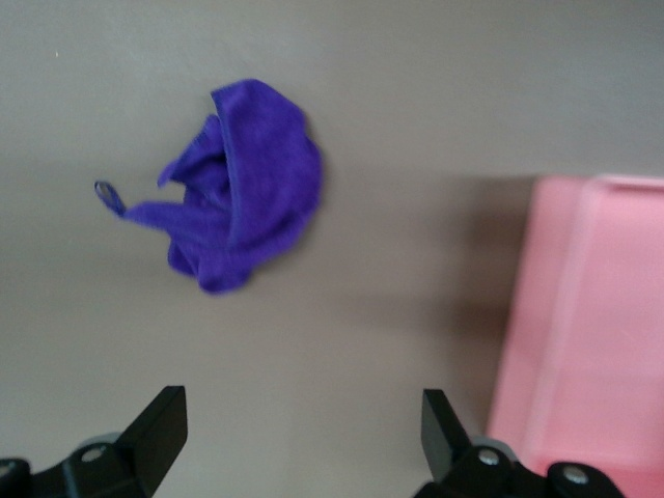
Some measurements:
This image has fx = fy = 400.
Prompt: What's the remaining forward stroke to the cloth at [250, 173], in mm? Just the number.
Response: 174

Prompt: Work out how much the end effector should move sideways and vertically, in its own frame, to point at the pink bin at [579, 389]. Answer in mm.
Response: right: 265 / down: 111

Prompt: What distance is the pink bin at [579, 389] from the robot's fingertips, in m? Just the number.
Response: 0.369

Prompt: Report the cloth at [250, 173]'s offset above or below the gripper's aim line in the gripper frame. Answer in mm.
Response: up: 102

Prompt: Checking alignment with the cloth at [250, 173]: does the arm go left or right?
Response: left

